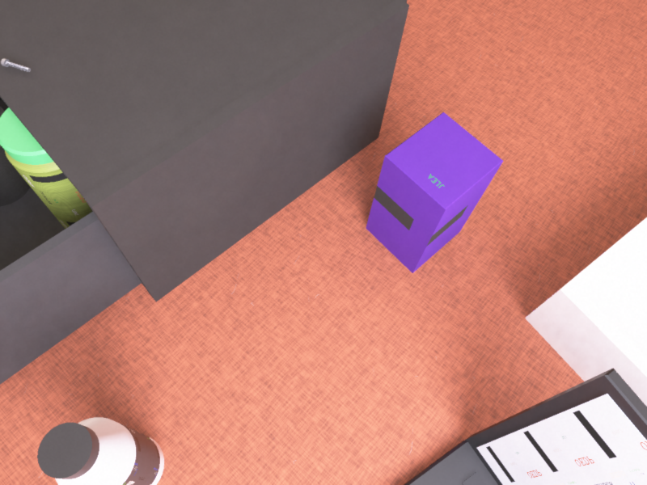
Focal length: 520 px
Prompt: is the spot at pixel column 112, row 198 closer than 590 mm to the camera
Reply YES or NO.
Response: YES.

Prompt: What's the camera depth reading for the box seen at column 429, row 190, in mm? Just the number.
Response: 412

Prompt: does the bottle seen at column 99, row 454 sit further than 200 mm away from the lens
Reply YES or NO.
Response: YES.

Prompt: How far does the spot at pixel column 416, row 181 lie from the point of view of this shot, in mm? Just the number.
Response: 415

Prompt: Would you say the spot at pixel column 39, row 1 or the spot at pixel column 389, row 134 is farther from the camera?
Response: spot at pixel column 389, row 134

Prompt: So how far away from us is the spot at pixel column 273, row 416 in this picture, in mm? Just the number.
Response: 450

